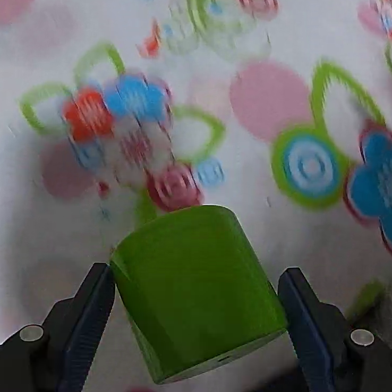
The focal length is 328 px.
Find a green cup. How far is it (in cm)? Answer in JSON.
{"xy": [199, 290], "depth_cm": 9.2}
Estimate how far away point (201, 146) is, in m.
0.19
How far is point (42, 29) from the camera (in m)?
0.21
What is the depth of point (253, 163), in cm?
18.9
